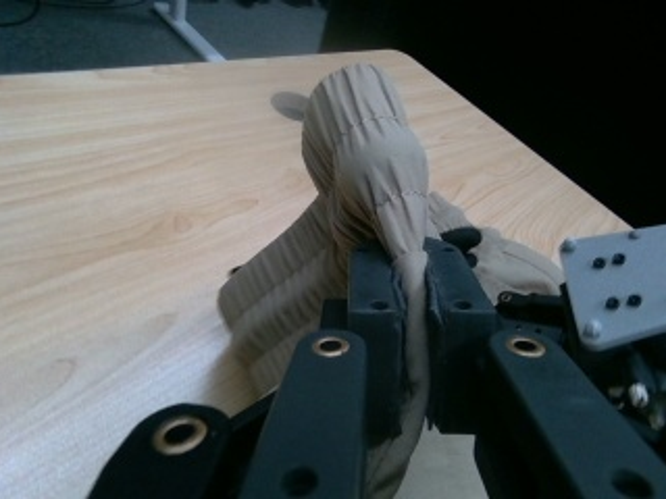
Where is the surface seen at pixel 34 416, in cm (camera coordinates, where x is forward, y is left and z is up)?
(19.9, 12.8, -7.2)

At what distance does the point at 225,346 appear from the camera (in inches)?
9.74

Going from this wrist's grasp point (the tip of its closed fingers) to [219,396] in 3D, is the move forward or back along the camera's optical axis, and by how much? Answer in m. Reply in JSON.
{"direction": "forward", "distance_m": 0.115}

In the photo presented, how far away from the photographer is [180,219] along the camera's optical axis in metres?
0.297

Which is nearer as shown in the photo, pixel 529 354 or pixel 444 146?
pixel 529 354

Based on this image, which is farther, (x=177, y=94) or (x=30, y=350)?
(x=177, y=94)

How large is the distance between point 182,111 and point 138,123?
0.132 ft

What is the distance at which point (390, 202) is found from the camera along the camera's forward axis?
0.353ft

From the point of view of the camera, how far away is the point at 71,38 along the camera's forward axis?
1.558 m

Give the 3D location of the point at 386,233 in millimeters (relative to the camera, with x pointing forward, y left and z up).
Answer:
(106, -13, 4)

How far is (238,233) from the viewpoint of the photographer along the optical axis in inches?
11.96

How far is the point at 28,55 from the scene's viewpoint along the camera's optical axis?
1.425 metres

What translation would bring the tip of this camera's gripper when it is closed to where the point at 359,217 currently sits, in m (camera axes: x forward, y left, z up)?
(0.008, 0.008, 0.016)

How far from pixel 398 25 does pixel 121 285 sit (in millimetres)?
1066

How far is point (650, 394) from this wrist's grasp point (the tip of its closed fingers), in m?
0.137

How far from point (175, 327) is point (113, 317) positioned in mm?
31

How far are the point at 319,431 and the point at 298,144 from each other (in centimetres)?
35.6

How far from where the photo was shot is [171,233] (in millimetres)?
288

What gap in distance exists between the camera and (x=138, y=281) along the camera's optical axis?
0.845ft

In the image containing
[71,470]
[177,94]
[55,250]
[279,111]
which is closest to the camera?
[71,470]

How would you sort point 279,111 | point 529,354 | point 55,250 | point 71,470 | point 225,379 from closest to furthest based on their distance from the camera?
point 529,354 → point 71,470 → point 225,379 → point 55,250 → point 279,111

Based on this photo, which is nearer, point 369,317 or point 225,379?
point 369,317

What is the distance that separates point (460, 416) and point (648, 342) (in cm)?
12.9

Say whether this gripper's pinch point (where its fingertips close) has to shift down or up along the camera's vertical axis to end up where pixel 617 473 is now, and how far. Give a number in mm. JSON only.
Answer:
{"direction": "down", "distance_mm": 17}

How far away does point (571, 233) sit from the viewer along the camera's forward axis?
17.07 inches

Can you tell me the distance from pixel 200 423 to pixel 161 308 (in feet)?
0.669

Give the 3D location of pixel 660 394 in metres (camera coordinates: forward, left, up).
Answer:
(0.172, -0.131, -0.058)
